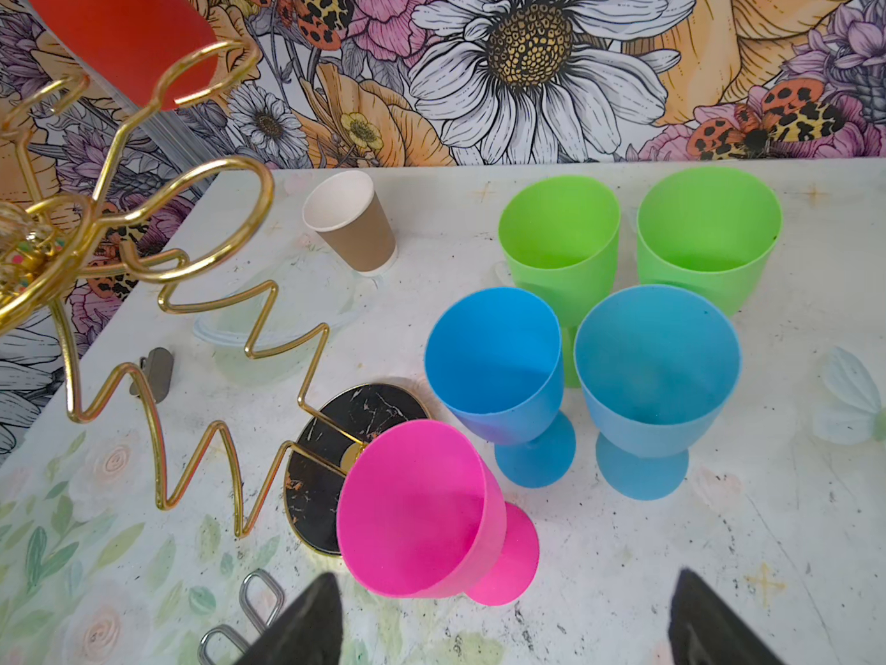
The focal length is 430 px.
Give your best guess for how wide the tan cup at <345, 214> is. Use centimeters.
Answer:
7.2 cm
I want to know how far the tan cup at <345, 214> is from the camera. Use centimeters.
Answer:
51.1 cm
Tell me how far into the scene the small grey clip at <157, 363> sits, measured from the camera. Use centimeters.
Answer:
53.5 cm
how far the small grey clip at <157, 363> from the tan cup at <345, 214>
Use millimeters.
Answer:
295 mm
